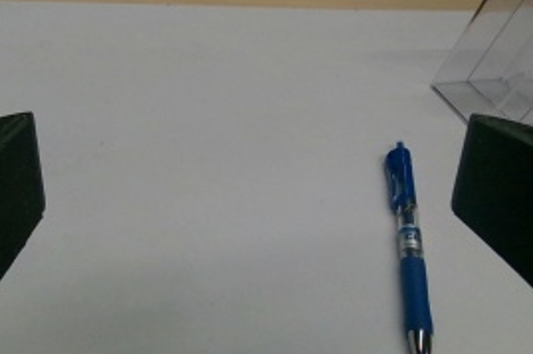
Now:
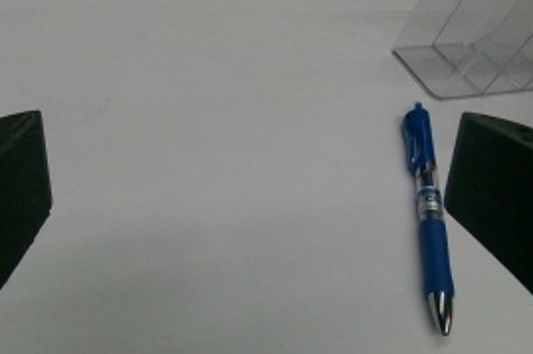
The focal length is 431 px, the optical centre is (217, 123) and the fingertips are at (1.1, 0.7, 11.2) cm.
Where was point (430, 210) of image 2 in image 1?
[411, 247]
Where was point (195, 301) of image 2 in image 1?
[178, 339]
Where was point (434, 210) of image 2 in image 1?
[414, 248]
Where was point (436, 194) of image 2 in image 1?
[417, 232]
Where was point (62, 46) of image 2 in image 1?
[60, 91]
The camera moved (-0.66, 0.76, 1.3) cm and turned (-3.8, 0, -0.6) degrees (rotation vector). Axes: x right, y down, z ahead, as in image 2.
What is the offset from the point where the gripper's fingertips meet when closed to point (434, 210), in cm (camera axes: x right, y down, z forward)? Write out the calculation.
Match in image 1: (414, 248)
Lens distortion: small
Without the rotation = (414, 248) rotated by (3.8, 0, 0.6) degrees = (410, 220)
Shift in x = 410 − 434 = -24 px
Pixels from centre = 410 − 217 = 193 px
Depth = (focal length × move right − pixels from centre × move ahead) / shift = (431 × (-0.66) − 193 × 1.3) / (-24) = (-284.46 − 250.9) / (-24) = -535.36 / (-24) = 22.3 cm
Right of the camera = (x − centre x) × depth / focal length = (434 − 217) × 22.3 / 431 = 11.2 cm
Down from the camera = (y − centre y) × depth / focal length = (210 − 123) × 22.3 / 431 = 4.5 cm
Offset = (right, down, depth) − fingertips = (11.2, 4.5, 22.3) − (1.1, 0.7, 11.2) = (10.1, 3.8, 11.1) cm
Would the fingertips close on that exact spot? no
